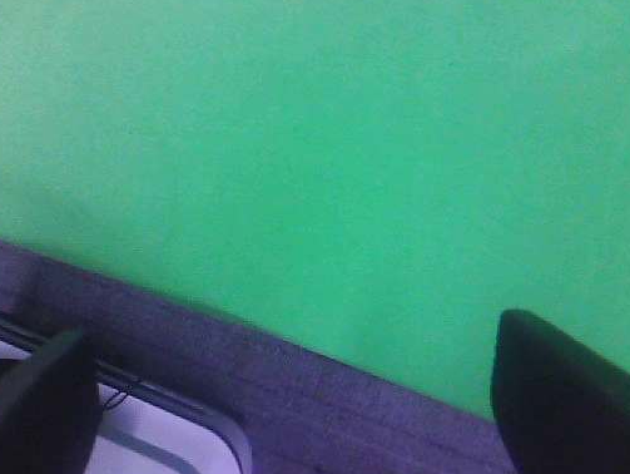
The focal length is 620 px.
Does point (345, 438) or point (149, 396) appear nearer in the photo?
point (149, 396)

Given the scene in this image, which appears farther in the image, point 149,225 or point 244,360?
point 244,360

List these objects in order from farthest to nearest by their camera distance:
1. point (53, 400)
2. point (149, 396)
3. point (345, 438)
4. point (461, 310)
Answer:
point (345, 438) > point (149, 396) > point (461, 310) > point (53, 400)

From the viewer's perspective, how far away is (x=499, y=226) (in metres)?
0.322

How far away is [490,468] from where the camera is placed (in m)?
0.750

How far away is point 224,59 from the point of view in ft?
1.096

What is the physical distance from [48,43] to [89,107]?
44 mm

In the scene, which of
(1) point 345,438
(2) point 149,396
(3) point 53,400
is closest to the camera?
(3) point 53,400

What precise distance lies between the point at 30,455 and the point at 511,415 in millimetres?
80

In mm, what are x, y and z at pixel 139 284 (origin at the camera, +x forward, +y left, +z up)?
(322, 91, -24)

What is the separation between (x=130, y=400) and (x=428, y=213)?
0.422 m

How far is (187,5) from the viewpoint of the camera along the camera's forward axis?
1.107 feet

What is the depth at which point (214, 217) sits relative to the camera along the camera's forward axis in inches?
12.76

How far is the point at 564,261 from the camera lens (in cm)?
31.9

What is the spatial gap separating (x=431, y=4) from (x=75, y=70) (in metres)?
0.196

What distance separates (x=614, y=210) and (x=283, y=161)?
167 mm

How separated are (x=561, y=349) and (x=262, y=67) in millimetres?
262

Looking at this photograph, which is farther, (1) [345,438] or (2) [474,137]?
(1) [345,438]

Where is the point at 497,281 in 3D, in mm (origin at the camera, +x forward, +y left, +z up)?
(319, -90, -22)

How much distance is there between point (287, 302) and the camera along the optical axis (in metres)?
0.319

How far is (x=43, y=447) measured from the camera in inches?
3.81

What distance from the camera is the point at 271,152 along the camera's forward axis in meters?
0.328

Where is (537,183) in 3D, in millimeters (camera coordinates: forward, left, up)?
(324, -113, 27)
